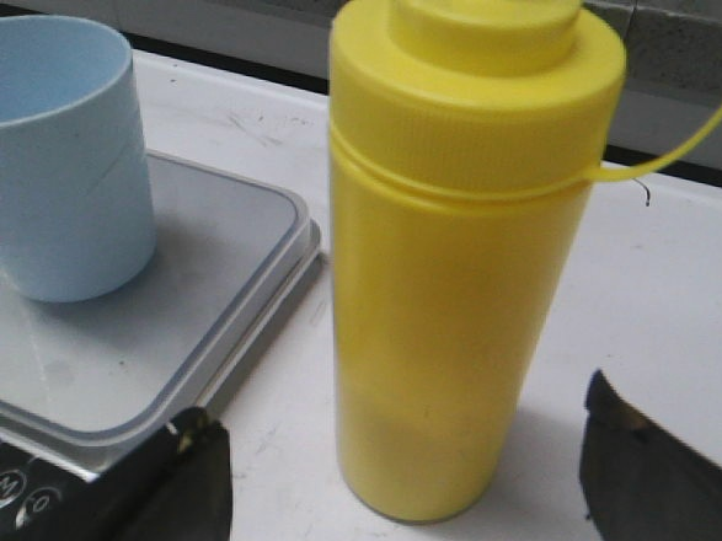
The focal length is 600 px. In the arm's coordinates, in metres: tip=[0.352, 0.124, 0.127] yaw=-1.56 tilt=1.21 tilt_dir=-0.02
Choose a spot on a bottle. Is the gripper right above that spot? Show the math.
Bottle: pixel (474, 105)
Spot straight below the gripper: below the picture
Offset right in the picture ≈ 0.010 m
Offset up in the picture ≈ 0.037 m
Picture right, in the arm's axes = (cos(yaw), sin(yaw)) = (cos(-1.56), sin(-1.56)) = (0.011, -1.000)
Picture up, in the arm's axes = (-sin(yaw), cos(yaw)) = (1.000, 0.011)
Move = offset right × picture right + offset up × picture up = 0.010 × (0.011, -1.000) + 0.037 × (1.000, 0.011) = (0.037, -0.010) m
Target = tip + move = (0.352, 0.124) + (0.037, -0.010) = (0.389, 0.114) m
Length of the move = √(0.037² + (-0.010)²) = 0.038 m
Lined up (within 0.02 m)? 0.038 ≥ 0.02, so no
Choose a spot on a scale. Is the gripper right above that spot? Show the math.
Scale: pixel (96, 371)
Spot straight below the gripper: below the picture
Offset right in the picture ≈ -0.103 m
Offset up in the picture ≈ 0.074 m
Picture right, in the arm's axes = (cos(yaw), sin(yaw)) = (cos(-1.56), sin(-1.56)) = (0.011, -1.000)
Picture up, in the arm's axes = (-sin(yaw), cos(yaw)) = (1.000, 0.011)
Move = offset right × picture right + offset up × picture up = -0.103 × (0.011, -1.000) + 0.074 × (1.000, 0.011) = (0.073, 0.104) m
Target = tip + move = (0.352, 0.124) + (0.073, 0.104) = (0.425, 0.228) m
Length of the move = √(0.073² + 0.104²) = 0.127 m
Lined up (within 0.02 m)? 0.127 ≥ 0.02, so no
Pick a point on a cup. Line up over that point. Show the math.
Cup: pixel (78, 230)
Spot straight below the gripper: below the picture
Offset right in the picture ≈ -0.107 m
Offset up in the picture ≈ 0.100 m
Picture right, in the arm's axes = (cos(yaw), sin(yaw)) = (cos(-1.56), sin(-1.56)) = (0.011, -1.000)
Picture up, in the arm's axes = (-sin(yaw), cos(yaw)) = (1.000, 0.011)
Move = offset right × picture right + offset up × picture up = -0.107 × (0.011, -1.000) + 0.100 × (1.000, 0.011) = (0.099, 0.108) m
Target = tip + move = (0.352, 0.124) + (0.099, 0.108) = (0.451, 0.232) m
Length of the move = √(0.099² + 0.108²) = 0.147 m
Lined up before the move (within 0.02 m)? 0.147 ≥ 0.02, so no
